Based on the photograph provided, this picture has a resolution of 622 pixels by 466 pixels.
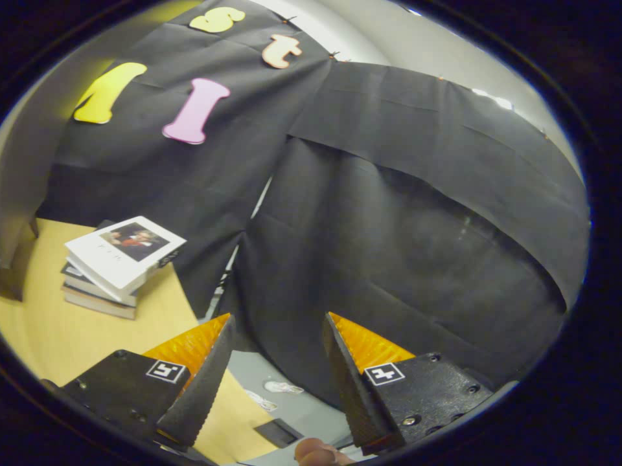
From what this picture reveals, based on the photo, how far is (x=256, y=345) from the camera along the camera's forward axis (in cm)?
105.0

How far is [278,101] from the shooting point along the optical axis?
2.270 feet

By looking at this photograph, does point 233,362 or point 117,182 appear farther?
point 233,362

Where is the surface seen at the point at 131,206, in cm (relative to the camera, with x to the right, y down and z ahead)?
(-54.0, -10.0, 45.9)

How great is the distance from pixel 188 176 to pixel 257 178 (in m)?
0.287

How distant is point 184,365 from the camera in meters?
0.065

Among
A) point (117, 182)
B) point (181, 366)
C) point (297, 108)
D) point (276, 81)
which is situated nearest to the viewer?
point (181, 366)

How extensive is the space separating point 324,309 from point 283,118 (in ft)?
2.945

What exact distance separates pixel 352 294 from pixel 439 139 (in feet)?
2.424

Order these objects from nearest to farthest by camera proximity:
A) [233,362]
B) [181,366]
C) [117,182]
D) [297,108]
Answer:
[181,366] → [117,182] → [297,108] → [233,362]

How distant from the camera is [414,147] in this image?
0.644 m

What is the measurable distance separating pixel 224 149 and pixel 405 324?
0.960 metres

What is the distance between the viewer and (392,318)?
26.22 inches

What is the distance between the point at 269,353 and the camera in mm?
994

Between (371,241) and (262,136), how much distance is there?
59.8 centimetres

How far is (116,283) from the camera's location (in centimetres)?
19.4

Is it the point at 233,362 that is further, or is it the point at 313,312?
the point at 233,362

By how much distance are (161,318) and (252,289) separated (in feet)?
2.104

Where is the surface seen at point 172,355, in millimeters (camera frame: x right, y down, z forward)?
(-66, 70, 70)

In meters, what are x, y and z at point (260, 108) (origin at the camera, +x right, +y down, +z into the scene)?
(-0.172, -0.545, 0.652)

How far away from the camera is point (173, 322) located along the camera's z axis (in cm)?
30.0

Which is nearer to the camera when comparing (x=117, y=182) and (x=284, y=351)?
(x=117, y=182)

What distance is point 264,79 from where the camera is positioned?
599mm
